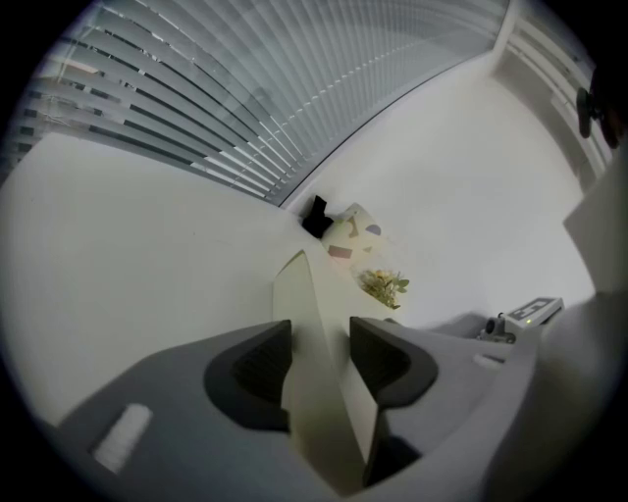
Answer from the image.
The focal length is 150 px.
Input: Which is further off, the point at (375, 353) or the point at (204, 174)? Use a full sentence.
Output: Between the point at (375, 353) and the point at (204, 174), the object deeper in the scene is the point at (204, 174).
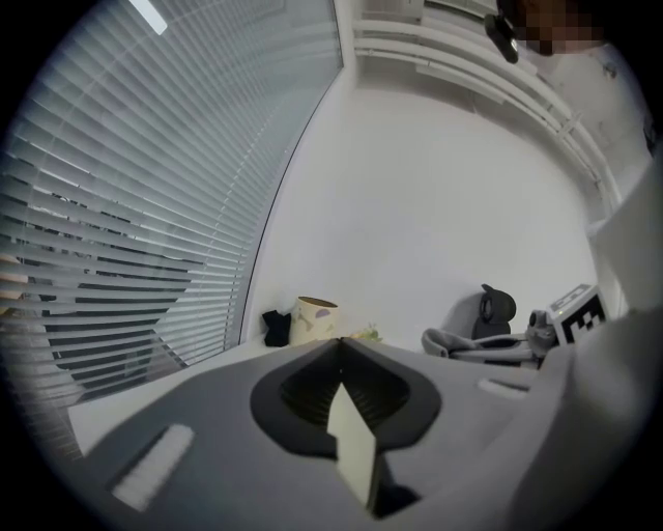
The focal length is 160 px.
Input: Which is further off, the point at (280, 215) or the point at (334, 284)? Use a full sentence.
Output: Between the point at (280, 215) and the point at (334, 284), the object deeper in the scene is the point at (334, 284).
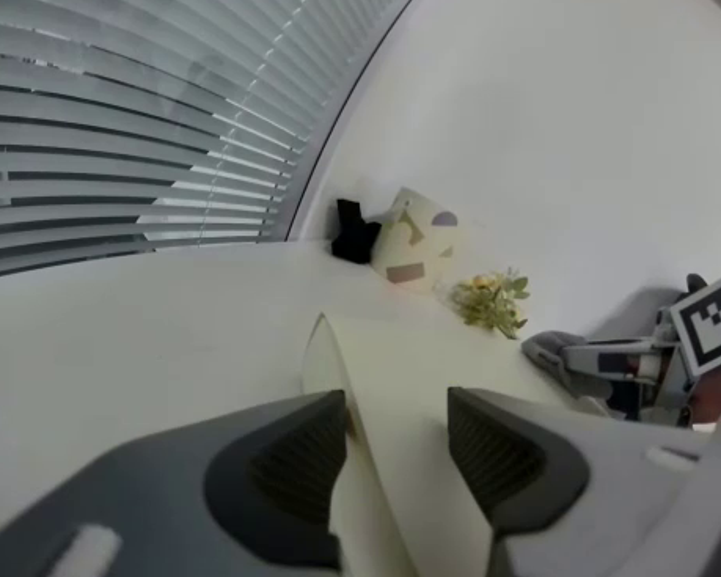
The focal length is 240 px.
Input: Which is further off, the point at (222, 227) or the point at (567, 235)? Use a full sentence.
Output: Between the point at (222, 227) and the point at (567, 235), the object deeper in the scene is the point at (567, 235).
